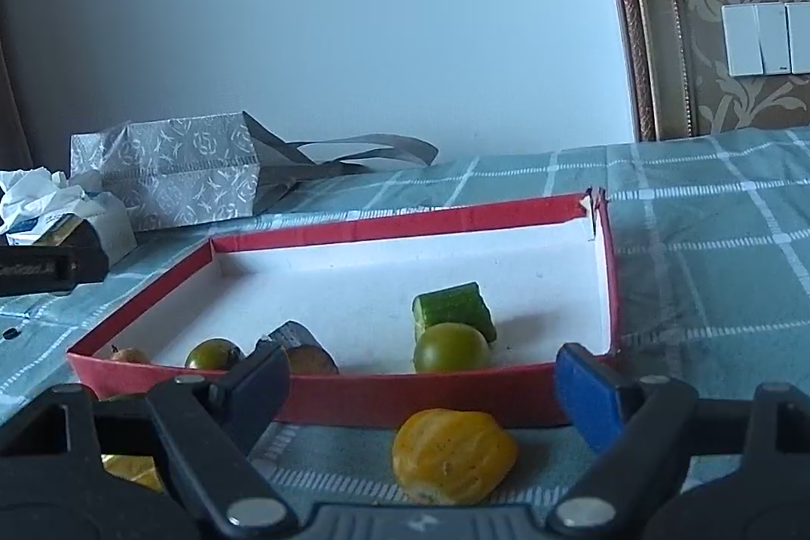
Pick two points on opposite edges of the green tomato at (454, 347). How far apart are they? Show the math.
Actual size ≈ 3.2 cm
Edges: (416, 347), (488, 347)
Apparent size = 488 - 416 = 72 px
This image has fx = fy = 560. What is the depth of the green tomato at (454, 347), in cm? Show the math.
Depth = focal length · actual size / apparent size = 560 · 3.2 / 72 = 24.9 cm
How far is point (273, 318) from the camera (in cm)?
36.2
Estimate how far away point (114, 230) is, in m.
0.553
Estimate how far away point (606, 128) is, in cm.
72.5
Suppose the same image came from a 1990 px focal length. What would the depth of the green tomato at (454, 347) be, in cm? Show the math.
Depth = focal length · actual size / apparent size = 1990 · 3.2 / 72 = 88.4 cm
